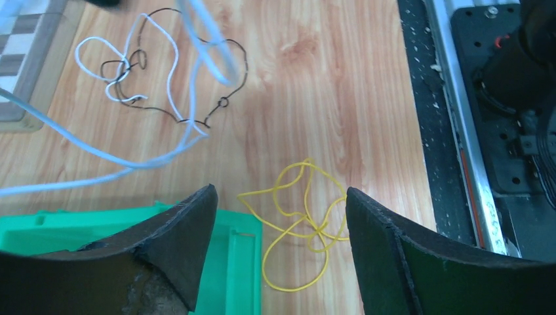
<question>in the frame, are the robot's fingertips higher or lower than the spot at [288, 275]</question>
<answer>higher</answer>
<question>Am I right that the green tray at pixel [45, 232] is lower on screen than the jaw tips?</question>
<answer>yes</answer>
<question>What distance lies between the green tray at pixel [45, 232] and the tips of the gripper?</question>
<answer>0.178m</answer>
